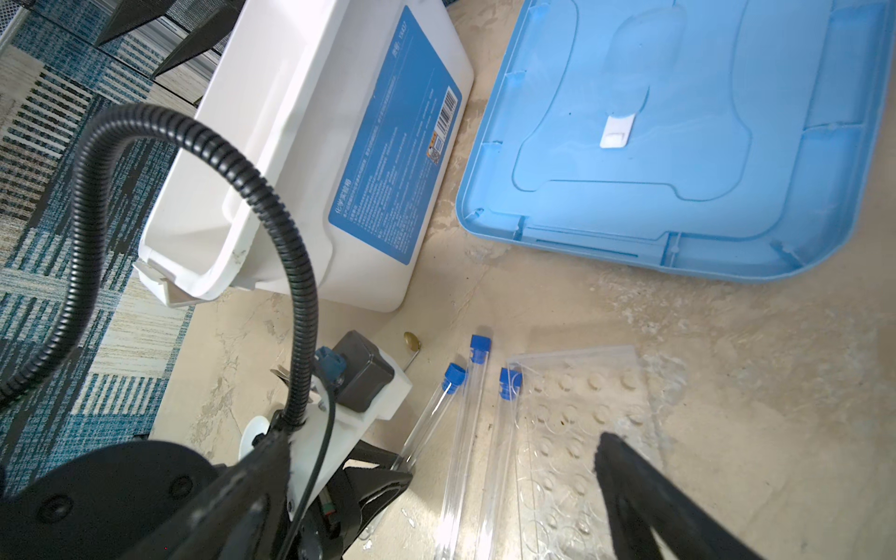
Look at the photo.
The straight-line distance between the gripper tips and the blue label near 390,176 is 0.227 meters.
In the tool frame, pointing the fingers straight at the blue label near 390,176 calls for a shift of 0.042 meters to the left and 0.037 meters up.
